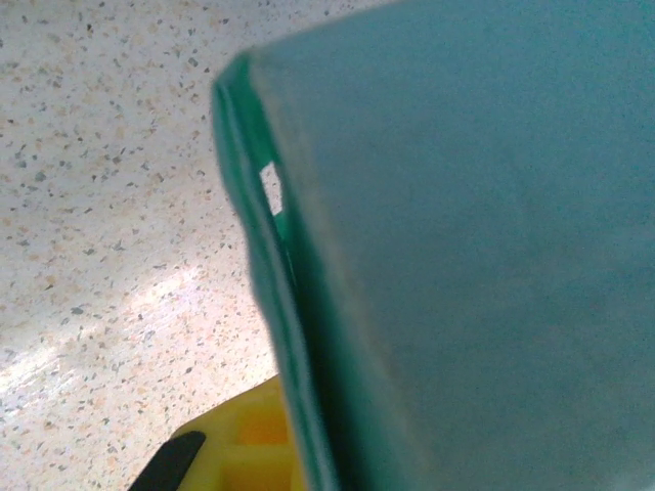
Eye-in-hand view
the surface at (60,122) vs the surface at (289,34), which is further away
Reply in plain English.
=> The surface at (289,34) is the more distant one.
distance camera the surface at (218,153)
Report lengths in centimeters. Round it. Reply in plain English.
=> That's 21 cm.
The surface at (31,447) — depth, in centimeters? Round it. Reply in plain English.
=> Depth: 17 cm.
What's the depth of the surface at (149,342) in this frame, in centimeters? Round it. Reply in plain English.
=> The camera is 20 cm from the surface at (149,342).
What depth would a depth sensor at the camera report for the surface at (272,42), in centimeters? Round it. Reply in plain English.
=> The camera is 21 cm from the surface at (272,42).
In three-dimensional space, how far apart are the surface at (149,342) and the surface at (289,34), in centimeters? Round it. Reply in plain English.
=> It's about 18 cm.
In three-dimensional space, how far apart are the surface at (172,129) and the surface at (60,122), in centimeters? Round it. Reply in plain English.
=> roughly 5 cm
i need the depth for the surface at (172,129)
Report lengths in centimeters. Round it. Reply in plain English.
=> It's about 19 cm away.
